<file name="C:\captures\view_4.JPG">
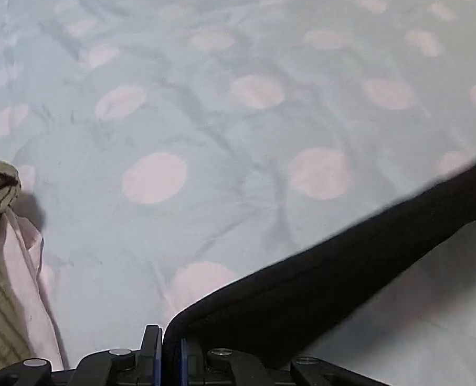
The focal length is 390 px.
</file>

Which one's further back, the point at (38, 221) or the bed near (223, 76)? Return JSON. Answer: {"answer": "bed near (223, 76)"}
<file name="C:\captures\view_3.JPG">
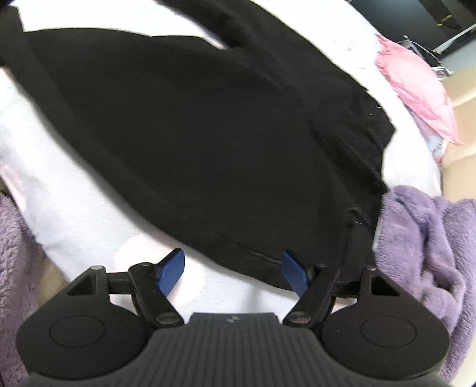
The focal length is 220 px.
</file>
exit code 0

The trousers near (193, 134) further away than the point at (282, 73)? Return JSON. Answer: {"answer": false}
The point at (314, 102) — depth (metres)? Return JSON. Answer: {"answer_m": 0.266}
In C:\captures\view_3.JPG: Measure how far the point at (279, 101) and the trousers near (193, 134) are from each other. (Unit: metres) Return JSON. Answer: {"answer_m": 0.112}
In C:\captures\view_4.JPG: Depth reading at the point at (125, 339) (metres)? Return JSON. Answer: {"answer_m": 0.302}
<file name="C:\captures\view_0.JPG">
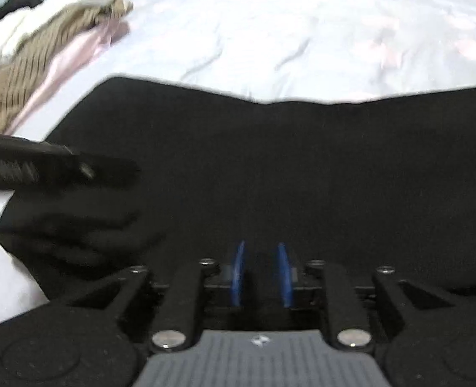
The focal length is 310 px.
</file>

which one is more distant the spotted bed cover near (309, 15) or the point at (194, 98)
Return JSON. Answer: {"answer": "spotted bed cover near (309, 15)"}
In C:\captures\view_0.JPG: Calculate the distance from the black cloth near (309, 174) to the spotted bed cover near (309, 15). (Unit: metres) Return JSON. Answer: {"answer_m": 0.422}
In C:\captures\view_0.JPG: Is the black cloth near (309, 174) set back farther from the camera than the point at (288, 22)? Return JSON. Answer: {"answer": false}
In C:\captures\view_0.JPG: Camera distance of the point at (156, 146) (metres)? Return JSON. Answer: {"answer_m": 0.246}
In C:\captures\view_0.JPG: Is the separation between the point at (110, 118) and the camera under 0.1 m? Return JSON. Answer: {"answer": false}
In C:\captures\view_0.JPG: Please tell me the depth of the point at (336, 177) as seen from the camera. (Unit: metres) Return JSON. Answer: {"answer_m": 0.197}
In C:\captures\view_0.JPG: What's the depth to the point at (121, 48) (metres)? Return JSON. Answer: {"answer_m": 0.497}
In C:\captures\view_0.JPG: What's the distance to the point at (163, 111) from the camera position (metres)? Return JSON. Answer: {"answer_m": 0.265}
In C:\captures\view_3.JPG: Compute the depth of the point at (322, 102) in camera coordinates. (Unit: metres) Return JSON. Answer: {"answer_m": 0.275}
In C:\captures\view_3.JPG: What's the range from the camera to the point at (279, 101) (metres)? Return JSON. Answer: {"answer_m": 0.237}
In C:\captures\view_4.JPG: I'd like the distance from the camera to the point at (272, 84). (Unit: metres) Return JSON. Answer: {"answer_m": 0.500}
